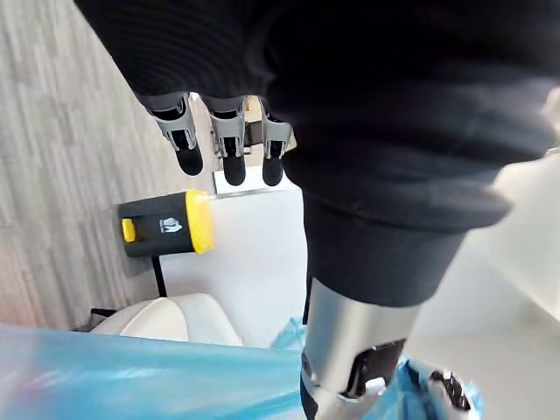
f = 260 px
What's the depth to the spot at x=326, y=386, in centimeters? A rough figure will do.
It's about 9 cm away.
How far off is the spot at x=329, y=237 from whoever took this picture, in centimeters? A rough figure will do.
I'd estimate 7 cm.
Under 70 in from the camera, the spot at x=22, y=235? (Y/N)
Y
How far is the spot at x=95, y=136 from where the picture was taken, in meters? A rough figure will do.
It's roughly 1.10 m from the lens.
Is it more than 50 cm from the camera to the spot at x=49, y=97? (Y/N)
Y
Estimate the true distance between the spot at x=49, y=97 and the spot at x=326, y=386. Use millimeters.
Looks like 1232 mm.
